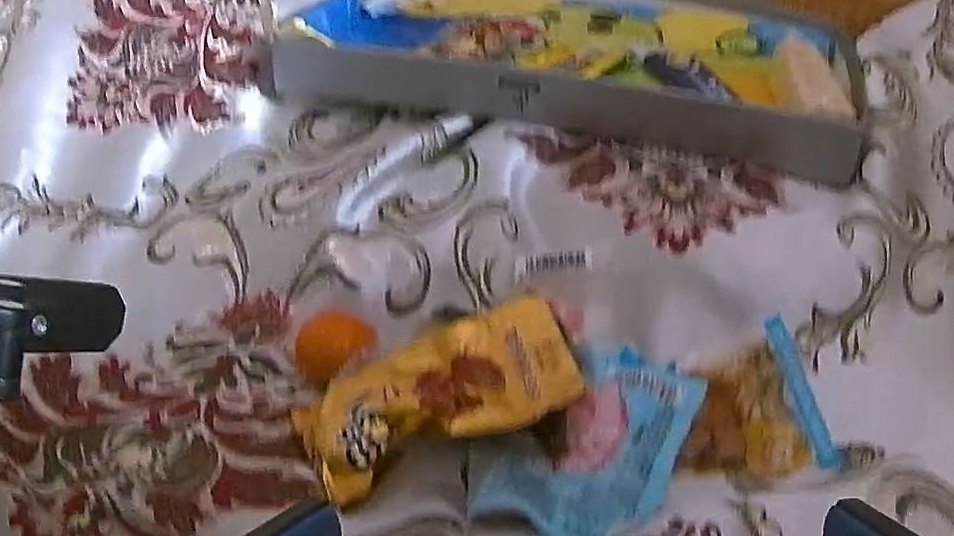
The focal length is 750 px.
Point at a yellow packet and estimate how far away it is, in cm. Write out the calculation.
Pixel: (492, 374)
Edge pixels: (309, 453), (565, 340)
Span in the image = sqrt((565 - 309)^2 + (453 - 340)^2) = 280 px
Physical span ≈ 9.8 cm
Depth = focal length * physical span / span in the image = 750 * 9.8 / 280 = 26.3 cm
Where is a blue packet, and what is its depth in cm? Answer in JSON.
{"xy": [586, 486], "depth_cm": 22.8}
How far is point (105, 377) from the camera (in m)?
0.274
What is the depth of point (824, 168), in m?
0.369
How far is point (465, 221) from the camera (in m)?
0.343
